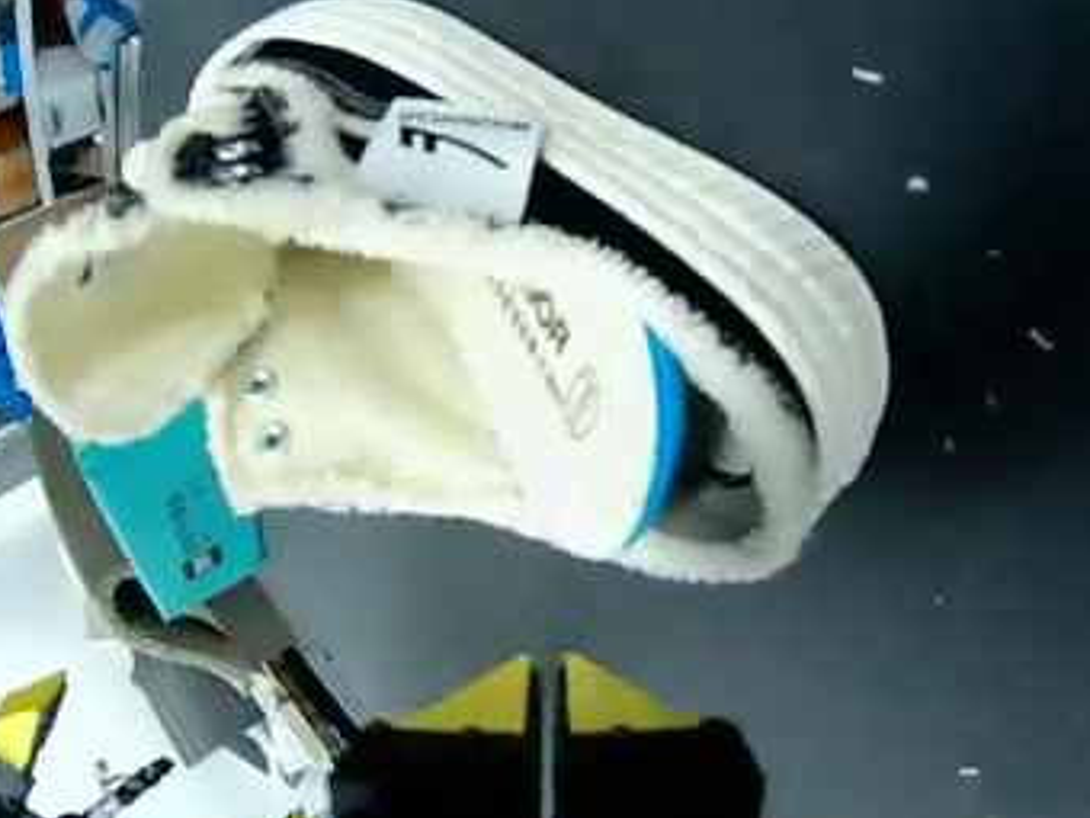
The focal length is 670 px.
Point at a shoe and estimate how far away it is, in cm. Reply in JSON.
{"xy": [633, 376], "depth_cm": 11.8}
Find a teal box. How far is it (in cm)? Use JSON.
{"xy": [190, 546], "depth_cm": 59.4}
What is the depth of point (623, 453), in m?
0.124
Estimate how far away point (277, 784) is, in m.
2.677
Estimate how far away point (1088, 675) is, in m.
0.114
